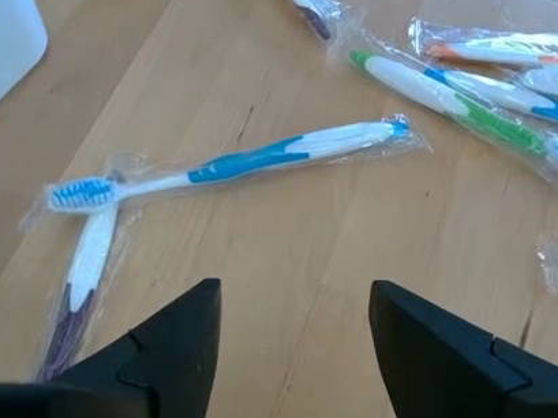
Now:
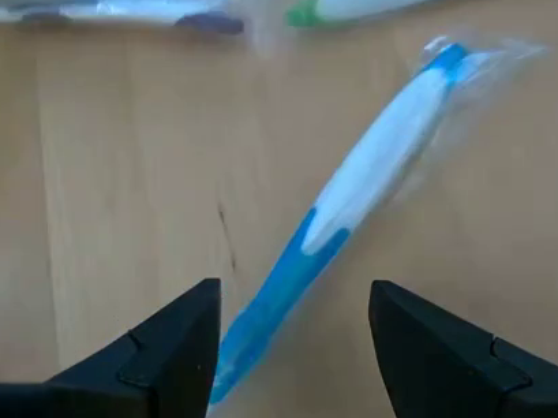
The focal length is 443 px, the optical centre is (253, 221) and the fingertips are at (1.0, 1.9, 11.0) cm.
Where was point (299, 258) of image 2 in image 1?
[280, 150]
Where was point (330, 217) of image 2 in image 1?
[306, 145]
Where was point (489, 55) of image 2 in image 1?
[413, 137]
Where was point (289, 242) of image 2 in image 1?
[279, 142]
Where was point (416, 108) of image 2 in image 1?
[372, 132]
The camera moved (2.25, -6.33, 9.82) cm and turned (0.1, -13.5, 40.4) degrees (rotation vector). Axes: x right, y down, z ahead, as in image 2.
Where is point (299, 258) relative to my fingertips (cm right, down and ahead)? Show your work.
In image 1: (280, 150)
Lens distortion: small
Without the rotation = (280, 150) rotated by (-0.1, 13.5, -40.4) degrees = (324, 112)
Parallax in y = 112 - 258 = -146 px
Pixels from centre = 112 - 221 = -109 px
Depth = (focal length × move down - pixels from centre × move ahead) / parallax = (443 × (-6.33) - (-109) × 9.82) / (-146) = (-2804.19 - (-1070.38)) / (-146) = -1733.81 / (-146) = 11.9 cm
Right of the camera = (x - centre x) × depth / focal length = (299 - 253) × 11.9 / 443 = 1.2 cm
Down from the camera = (y - centre y) × depth / focal length = (258 - 221) × 11.9 / 443 = 1.0 cm
Offset = (right, down, depth) - fingertips = (1.2, 1.0, 11.9) - (1.0, 1.9, 11.0) = (0.2, -0.9, 0.9) cm
Between the fingers? maybe
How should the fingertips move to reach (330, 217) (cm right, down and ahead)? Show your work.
In image 1: (306, 145)
Lens distortion: small
Without the rotation = (306, 145) rotated by (-0.1, 13.5, -40.4) degrees = (342, 90)
Parallax in y = 90 - 217 = -127 px
Pixels from centre = 90 - 221 = -131 px
Depth = (focal length × move down - pixels from centre × move ahead) / parallax = (443 × (-6.33) - (-131) × 9.82) / (-127) = (-2804.19 - (-1286.42)) / (-127) = -1517.77 / (-127) = 12.0 cm
Right of the camera = (x - centre x) × depth / focal length = (330 - 253) × 12.0 / 443 = 2.1 cm
Down from the camera = (y - centre y) × depth / focal length = (217 - 221) × 12.0 / 443 = -0.1 cm
Offset = (right, down, depth) - fingertips = (2.1, -0.1, 12.0) - (1.0, 1.9, 11.0) = (1.1, -2.0, 1.0) cm
Between the fingers? no
